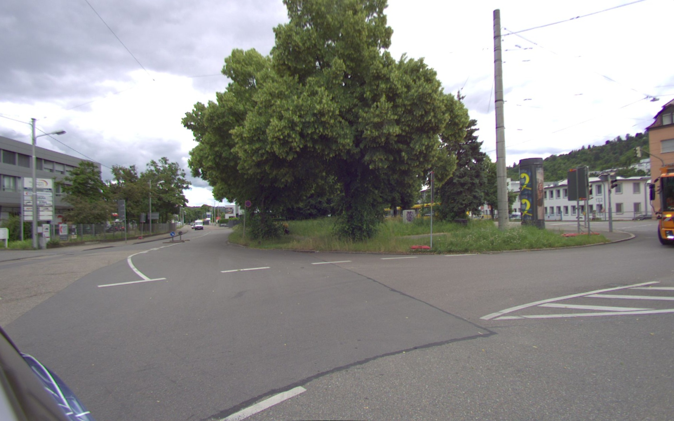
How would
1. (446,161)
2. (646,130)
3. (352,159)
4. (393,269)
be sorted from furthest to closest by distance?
(646,130) > (446,161) > (352,159) > (393,269)

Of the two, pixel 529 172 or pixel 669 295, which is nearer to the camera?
pixel 669 295

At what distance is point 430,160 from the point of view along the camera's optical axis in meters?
15.7

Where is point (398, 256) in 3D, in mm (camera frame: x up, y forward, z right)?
(-1987, 15140, 2881)

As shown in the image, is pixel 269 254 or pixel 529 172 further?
pixel 529 172

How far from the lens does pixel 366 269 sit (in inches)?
416

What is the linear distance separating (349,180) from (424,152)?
4.17 metres

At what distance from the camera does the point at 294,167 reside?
19.7 metres

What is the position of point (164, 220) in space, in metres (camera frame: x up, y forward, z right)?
(-2.11, 69.23, -33.07)

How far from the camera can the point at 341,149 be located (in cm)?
1515

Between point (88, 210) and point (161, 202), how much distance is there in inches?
1187

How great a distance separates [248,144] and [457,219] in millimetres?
20673

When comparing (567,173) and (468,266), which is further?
(567,173)

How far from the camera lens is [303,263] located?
12.7m

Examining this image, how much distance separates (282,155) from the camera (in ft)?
47.5

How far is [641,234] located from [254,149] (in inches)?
829

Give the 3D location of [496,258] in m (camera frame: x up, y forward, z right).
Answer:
(-1.76, 13.04, 6.12)

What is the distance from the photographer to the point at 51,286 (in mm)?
8841

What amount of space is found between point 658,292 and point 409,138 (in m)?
10.9

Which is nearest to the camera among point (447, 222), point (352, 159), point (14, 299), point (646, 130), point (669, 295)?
point (669, 295)

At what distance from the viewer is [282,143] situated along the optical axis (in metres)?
14.4

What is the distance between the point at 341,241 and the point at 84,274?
10.5 m

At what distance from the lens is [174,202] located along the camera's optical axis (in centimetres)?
6724
